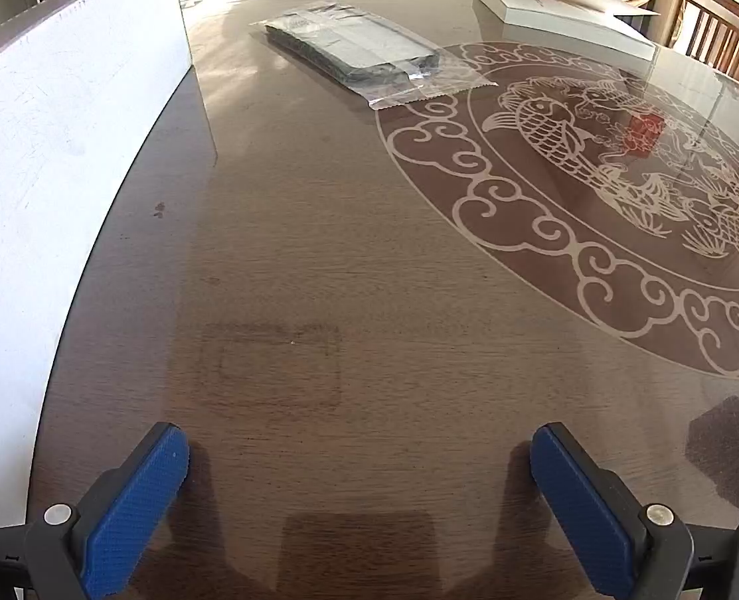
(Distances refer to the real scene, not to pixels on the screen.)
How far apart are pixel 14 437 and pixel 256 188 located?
0.145m

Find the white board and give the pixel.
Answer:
[1, 196]

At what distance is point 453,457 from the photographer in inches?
4.43

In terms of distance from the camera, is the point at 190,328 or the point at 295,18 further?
the point at 295,18

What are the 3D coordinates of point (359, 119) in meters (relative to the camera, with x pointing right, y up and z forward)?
(-0.005, 0.100, 0.212)

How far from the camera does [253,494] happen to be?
0.343 feet

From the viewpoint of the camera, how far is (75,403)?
11.6cm

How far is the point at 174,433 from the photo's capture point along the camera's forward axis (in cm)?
10.0

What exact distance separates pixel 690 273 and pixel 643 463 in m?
0.107

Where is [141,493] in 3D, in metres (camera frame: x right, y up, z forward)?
(-0.053, -0.045, 0.077)

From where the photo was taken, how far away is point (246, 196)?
17.5 cm

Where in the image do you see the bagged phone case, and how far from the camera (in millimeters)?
(360, 46), 251 millimeters

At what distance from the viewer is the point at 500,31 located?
0.329m

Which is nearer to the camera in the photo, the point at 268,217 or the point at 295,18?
the point at 268,217

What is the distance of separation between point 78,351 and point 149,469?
7.7cm

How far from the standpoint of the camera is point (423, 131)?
0.207 m

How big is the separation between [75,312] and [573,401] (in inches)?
7.59

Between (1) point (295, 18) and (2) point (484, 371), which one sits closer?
(2) point (484, 371)

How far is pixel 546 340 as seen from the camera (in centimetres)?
13.6
